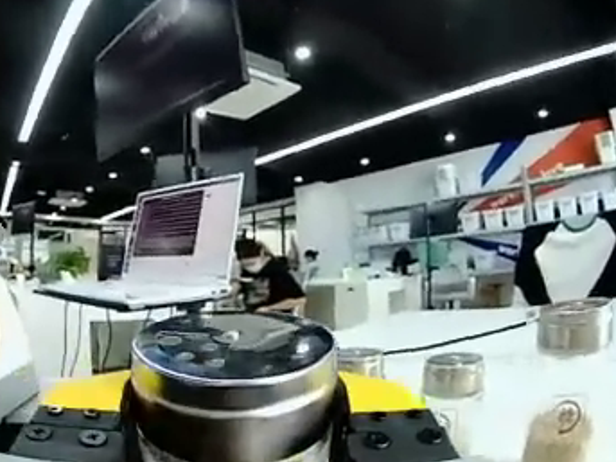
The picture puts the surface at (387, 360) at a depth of 60cm.
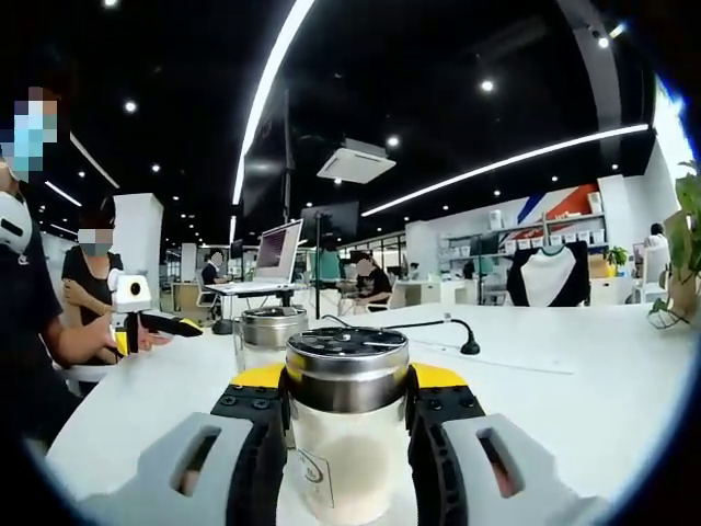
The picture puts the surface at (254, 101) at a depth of 167cm.
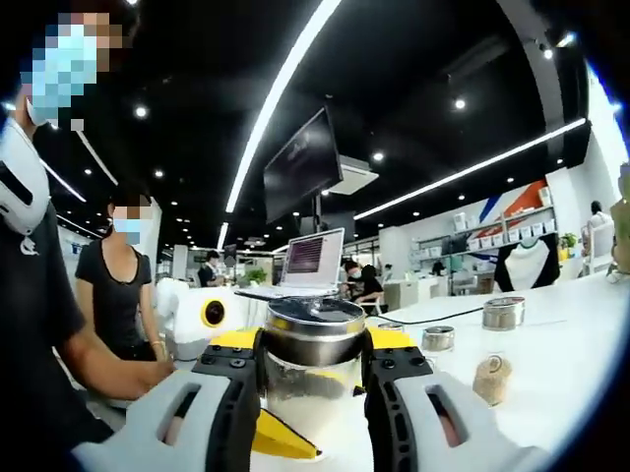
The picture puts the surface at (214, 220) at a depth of 593cm.
